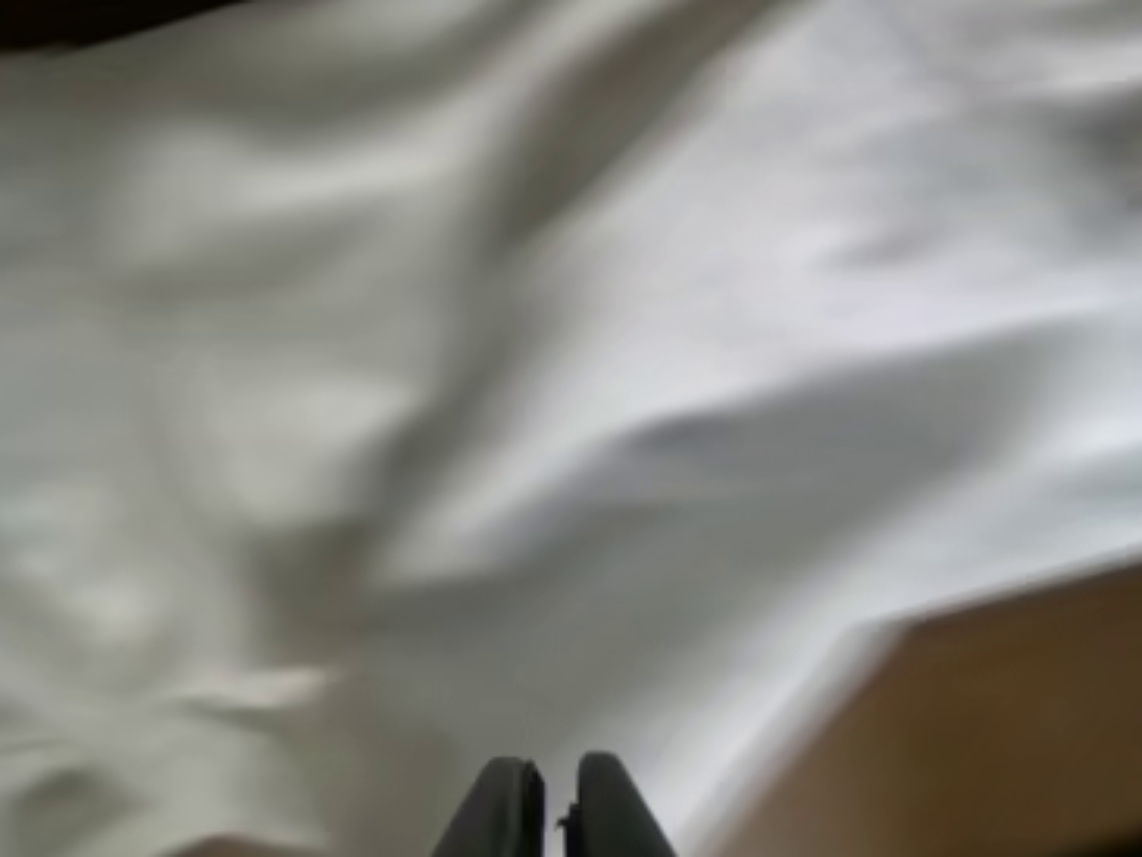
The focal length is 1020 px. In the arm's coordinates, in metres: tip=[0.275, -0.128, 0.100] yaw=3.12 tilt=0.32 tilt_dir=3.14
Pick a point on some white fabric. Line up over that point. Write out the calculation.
White fabric: pixel (383, 392)
Going straight down, the gripper lands at: (347, 390)
Offset right in the picture ≈ 0.007 m
Offset up in the picture ≈ -0.001 m
Picture right, in the arm's axes = (cos(yaw), sin(yaw)) = (cos(3.12), sin(3.12)) = (-1.000, 0.022)
Picture up, in the arm's axes = (-sin(yaw), cos(yaw)) = (-0.022, -1.000)
Move = offset right × picture right + offset up × picture up = 0.007 × (-1.000, 0.022) + (-0.001) × (-0.022, -1.000) = (-0.007, 0.001) m
Target = tip + move = (0.275, -0.128) + (-0.007, 0.001) = (0.268, -0.127) m
Length of the move = √((-0.007)² + 0.001²) = 0.007 m
Already lined up (within 0.02 m)? 0.007 < 0.02, so yes
